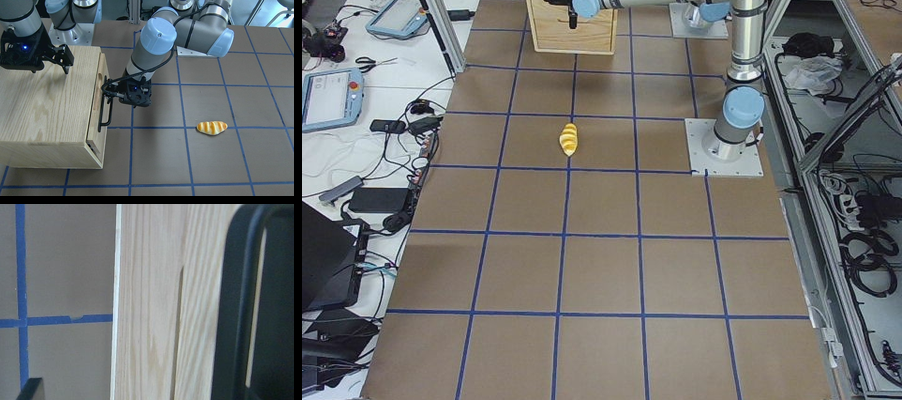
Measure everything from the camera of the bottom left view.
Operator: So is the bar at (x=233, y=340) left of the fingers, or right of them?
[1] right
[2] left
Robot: 1
